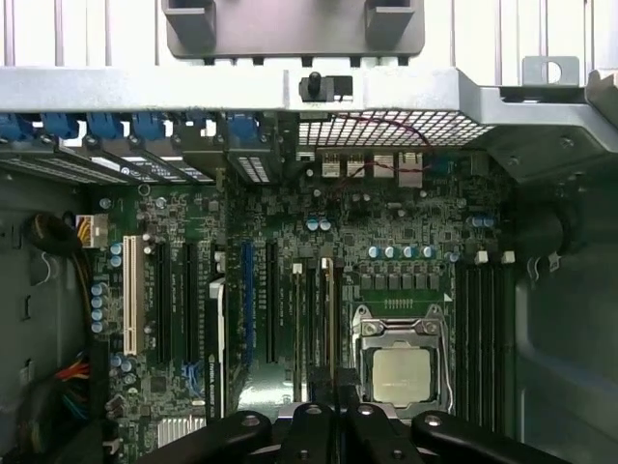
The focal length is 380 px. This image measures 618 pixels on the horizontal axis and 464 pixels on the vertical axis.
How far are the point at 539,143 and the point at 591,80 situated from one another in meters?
0.05

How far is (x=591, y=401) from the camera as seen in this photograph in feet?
0.73

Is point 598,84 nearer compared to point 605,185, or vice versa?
point 598,84

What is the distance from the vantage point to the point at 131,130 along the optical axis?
0.18 metres

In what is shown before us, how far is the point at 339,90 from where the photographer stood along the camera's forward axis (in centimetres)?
14.2

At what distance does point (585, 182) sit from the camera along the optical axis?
216 mm

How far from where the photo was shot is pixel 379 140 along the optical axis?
244 millimetres

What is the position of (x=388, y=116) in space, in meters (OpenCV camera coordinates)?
(0.042, -0.063, 0.198)

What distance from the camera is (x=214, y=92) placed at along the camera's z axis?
0.14 meters

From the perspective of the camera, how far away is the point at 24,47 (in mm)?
304

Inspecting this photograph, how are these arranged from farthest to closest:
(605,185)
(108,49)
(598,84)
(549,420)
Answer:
(108,49) → (549,420) → (605,185) → (598,84)

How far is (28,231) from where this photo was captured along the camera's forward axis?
0.742 feet

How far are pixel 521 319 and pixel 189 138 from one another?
270 mm

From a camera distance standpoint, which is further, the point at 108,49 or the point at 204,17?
the point at 108,49

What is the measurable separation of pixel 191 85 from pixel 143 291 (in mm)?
191

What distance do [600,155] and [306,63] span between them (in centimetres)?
22.1

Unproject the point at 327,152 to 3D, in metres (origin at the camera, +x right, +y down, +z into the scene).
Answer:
(0.014, -0.059, 0.263)

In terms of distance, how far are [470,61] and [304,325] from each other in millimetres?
254

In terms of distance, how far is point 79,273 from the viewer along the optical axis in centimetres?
27.4

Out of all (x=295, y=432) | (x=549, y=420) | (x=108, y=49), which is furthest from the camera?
(x=108, y=49)

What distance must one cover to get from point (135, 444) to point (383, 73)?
30.4cm

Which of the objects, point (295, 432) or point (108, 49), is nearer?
point (295, 432)

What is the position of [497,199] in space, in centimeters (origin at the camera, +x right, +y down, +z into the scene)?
(14.8, -3.0, 29.6)
